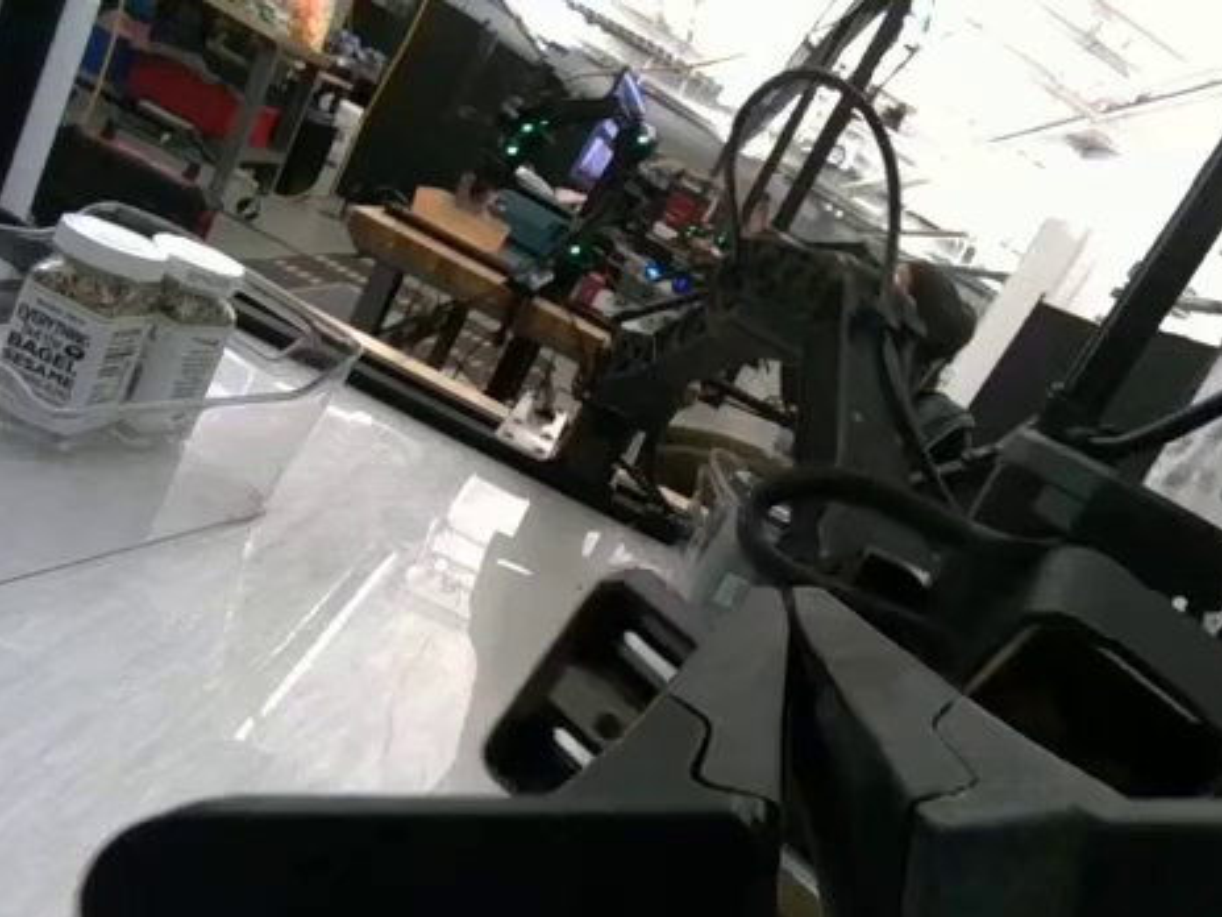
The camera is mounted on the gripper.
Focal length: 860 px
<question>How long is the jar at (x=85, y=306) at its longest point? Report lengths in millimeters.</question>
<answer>105 mm.</answer>
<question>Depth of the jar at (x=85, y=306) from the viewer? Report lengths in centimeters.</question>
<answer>40.6 cm.</answer>
